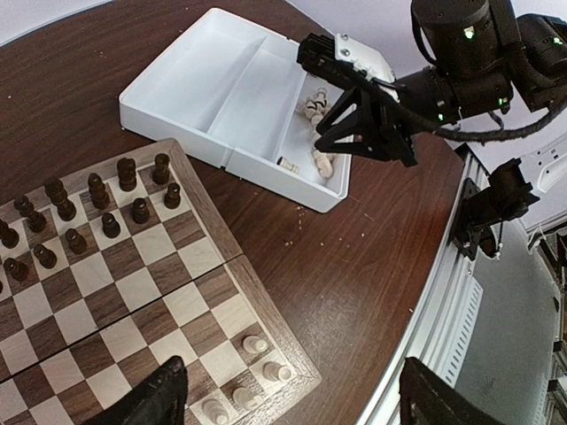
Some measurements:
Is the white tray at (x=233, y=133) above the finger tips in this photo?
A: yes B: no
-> A
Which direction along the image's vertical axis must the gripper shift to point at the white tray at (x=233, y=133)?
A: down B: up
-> B
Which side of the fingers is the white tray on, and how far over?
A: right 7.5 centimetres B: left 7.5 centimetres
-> B
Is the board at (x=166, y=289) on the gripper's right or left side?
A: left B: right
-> A
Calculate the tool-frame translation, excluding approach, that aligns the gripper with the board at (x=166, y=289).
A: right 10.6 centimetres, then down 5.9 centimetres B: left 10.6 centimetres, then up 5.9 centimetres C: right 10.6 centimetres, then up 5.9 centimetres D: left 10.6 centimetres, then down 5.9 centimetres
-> D
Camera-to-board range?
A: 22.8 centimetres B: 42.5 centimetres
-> A
